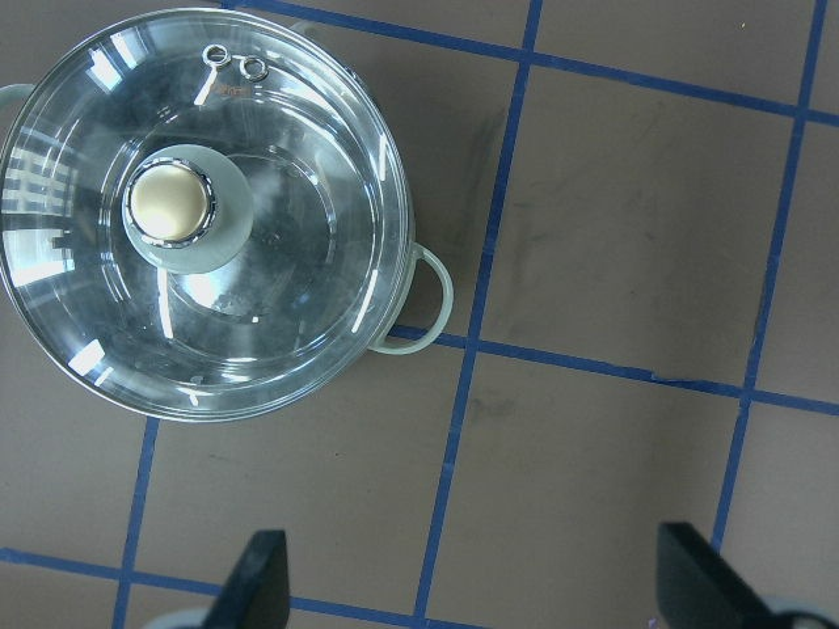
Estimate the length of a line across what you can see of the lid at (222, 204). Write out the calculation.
Real size: about 24.1 cm
Opposite edges: (8, 294), (391, 135)
Size in pixels = sqrt((391 - 8)^2 + (294 - 135)^2) = 415 px
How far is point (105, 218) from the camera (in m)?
0.402
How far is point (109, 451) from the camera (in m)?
0.491
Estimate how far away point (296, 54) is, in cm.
35.7
